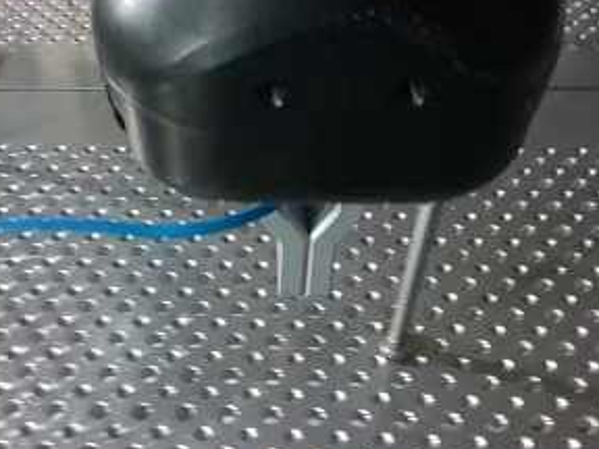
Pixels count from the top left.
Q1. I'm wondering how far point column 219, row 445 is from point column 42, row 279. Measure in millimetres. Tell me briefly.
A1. Looks like 140mm.

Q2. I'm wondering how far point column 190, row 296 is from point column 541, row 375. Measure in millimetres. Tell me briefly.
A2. Looks like 177mm.

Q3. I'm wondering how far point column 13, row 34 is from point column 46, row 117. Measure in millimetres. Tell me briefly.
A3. Looks like 129mm.

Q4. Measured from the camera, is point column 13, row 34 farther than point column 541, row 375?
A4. Yes

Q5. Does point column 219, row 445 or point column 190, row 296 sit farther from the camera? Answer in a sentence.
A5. Point column 190, row 296 is deeper.

